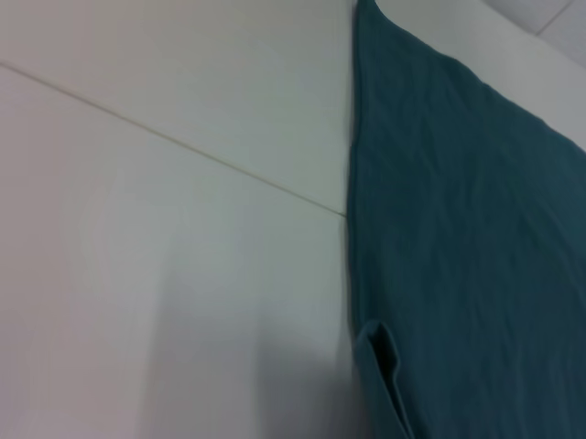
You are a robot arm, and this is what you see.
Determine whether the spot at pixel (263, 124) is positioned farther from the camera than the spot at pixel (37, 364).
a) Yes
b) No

a) Yes

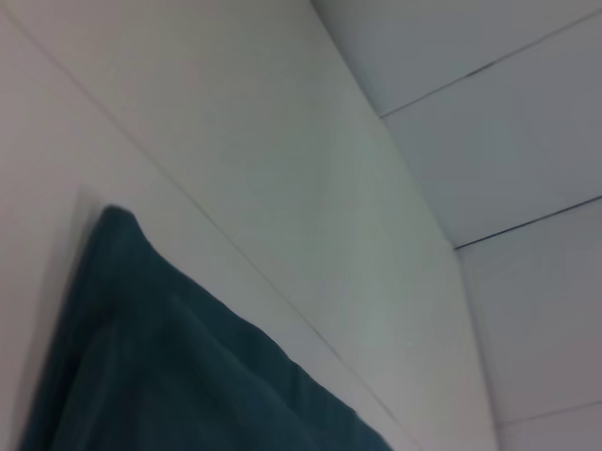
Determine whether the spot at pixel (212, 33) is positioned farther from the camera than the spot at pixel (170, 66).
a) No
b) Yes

b) Yes

